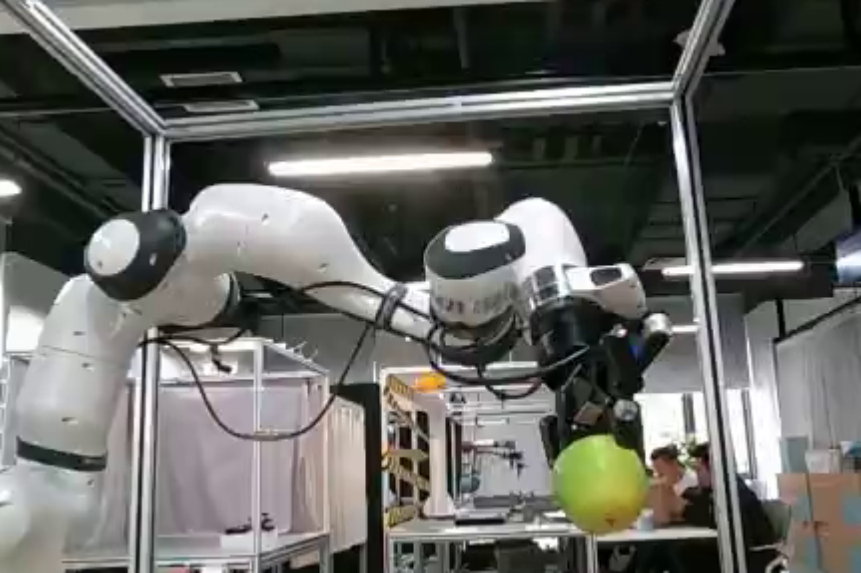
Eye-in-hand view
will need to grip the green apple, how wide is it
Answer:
83 millimeters.
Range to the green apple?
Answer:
690 millimeters.
